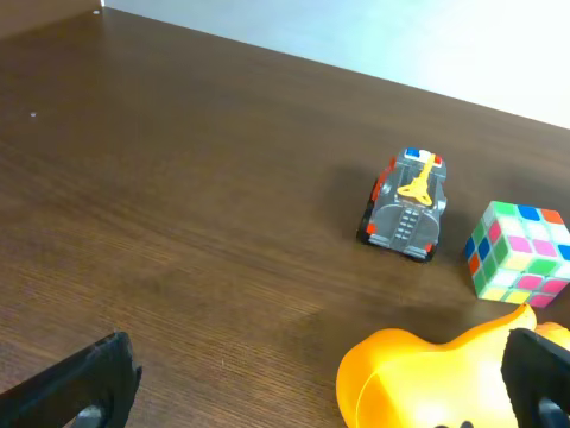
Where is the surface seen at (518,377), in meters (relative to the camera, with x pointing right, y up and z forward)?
(0.055, -0.038, 0.084)

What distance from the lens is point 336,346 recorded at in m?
0.254

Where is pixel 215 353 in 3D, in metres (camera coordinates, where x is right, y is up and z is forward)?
(-0.043, -0.088, 0.247)

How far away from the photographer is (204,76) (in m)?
0.530

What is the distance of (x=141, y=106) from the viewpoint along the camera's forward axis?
45.8cm

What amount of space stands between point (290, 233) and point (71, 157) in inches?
8.66

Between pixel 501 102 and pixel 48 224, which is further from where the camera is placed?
pixel 501 102

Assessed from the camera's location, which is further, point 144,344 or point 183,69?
point 183,69

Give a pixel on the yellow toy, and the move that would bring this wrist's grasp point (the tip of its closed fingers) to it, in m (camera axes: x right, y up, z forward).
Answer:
[418, 375], offset (0.056, -0.045, 0.087)

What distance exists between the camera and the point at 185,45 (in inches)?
23.55

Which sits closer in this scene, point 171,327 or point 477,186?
point 171,327

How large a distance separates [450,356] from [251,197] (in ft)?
0.731

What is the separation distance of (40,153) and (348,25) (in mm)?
429

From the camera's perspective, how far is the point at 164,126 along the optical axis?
0.430m

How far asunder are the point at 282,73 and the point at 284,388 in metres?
0.451

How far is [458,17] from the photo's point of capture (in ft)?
1.638

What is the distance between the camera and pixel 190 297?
27.6cm

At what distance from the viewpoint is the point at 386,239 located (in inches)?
11.86
